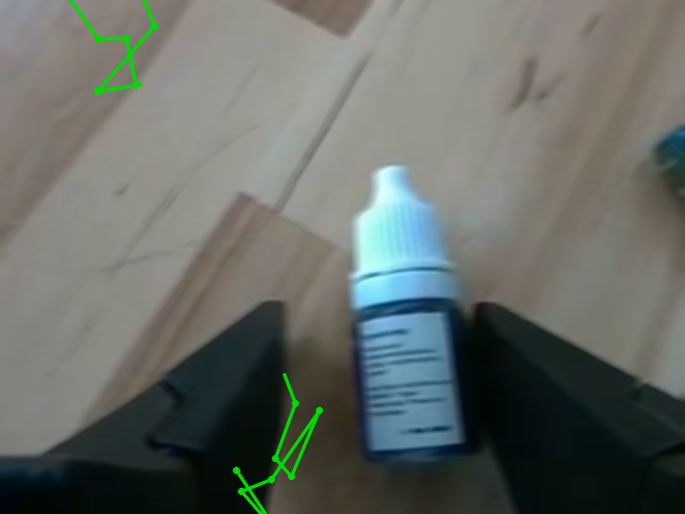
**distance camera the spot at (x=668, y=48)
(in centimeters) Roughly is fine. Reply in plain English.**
Looks like 13 centimetres.

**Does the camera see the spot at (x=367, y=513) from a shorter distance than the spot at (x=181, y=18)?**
yes

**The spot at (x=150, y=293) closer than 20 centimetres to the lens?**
yes

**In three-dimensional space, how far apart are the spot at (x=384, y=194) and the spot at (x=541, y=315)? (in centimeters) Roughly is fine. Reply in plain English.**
4 centimetres

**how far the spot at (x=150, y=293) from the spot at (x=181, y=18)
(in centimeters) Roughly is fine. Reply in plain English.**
About 6 centimetres, straight-line.

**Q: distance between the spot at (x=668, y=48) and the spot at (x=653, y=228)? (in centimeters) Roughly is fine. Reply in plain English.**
My estimate is 4 centimetres.

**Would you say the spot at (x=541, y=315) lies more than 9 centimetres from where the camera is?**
yes

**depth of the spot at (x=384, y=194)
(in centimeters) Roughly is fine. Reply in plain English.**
Looks like 11 centimetres.

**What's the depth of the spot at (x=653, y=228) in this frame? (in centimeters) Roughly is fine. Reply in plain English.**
Roughly 12 centimetres.

